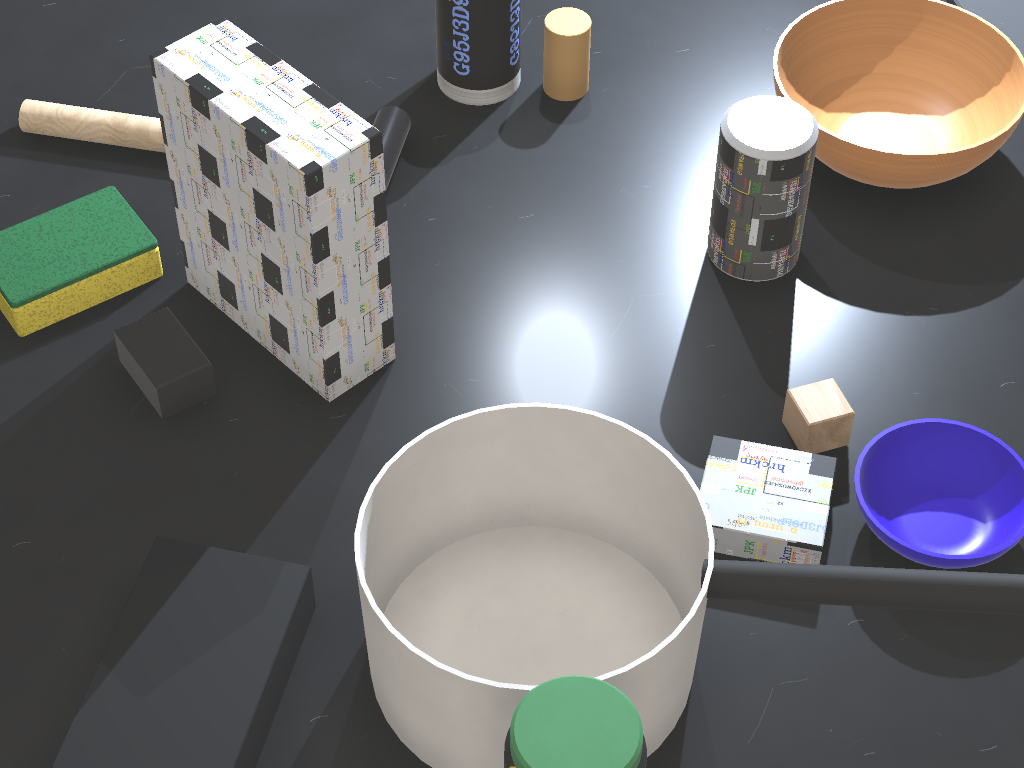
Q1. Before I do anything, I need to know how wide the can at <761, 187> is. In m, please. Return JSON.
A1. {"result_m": 0.06}

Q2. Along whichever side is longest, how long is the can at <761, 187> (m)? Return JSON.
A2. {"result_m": 0.13}

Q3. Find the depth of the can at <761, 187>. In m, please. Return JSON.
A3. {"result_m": 1.29}

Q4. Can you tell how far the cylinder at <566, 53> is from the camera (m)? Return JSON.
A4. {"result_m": 1.46}

